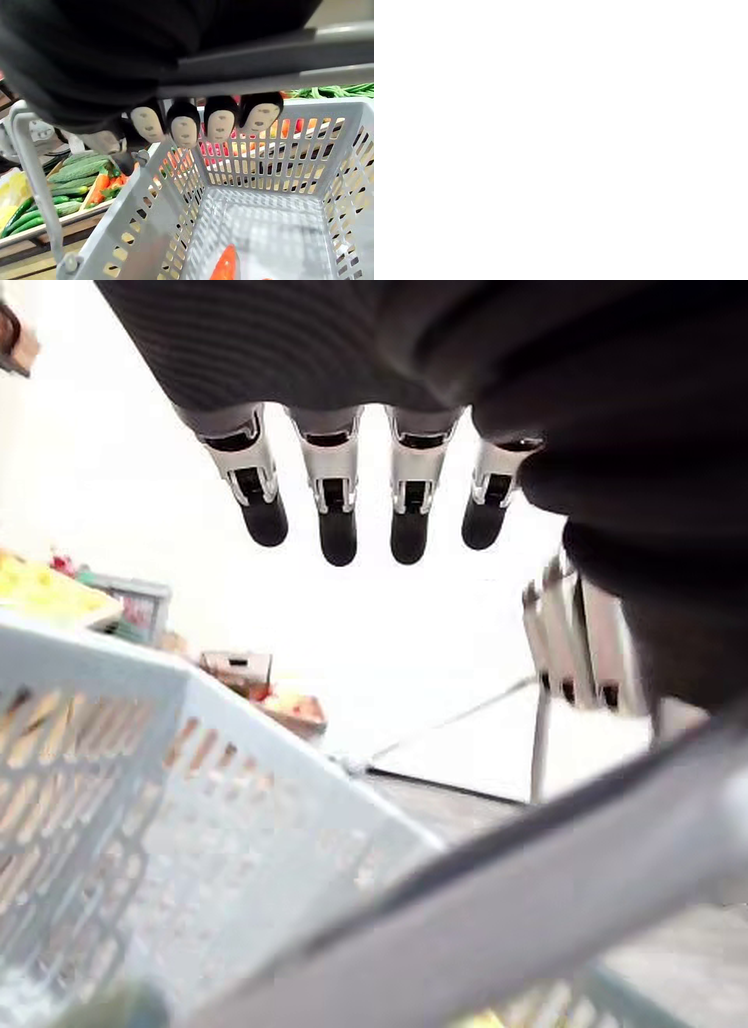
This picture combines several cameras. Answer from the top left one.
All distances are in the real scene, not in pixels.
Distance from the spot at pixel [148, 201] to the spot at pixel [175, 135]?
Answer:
17.0 cm
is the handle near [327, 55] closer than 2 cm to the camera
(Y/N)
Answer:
N
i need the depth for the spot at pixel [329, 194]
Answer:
27.7 cm
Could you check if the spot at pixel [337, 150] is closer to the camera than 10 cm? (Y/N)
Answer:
N
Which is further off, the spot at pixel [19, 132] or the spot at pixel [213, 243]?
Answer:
The spot at pixel [213, 243]
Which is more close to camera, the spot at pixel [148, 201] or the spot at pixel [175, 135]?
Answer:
The spot at pixel [175, 135]
